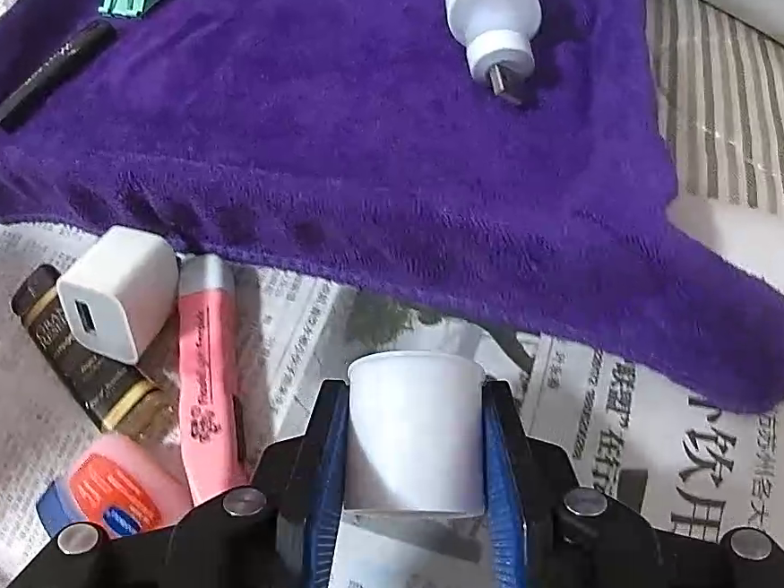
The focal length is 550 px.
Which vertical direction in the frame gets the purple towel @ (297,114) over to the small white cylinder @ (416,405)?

down

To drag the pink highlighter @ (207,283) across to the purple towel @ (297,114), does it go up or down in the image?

up

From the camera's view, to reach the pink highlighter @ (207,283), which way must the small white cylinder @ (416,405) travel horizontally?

left

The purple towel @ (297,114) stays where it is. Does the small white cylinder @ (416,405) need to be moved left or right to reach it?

left

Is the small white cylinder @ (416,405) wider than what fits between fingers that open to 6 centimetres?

No.

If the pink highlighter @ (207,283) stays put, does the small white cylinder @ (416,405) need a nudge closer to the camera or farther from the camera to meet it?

farther

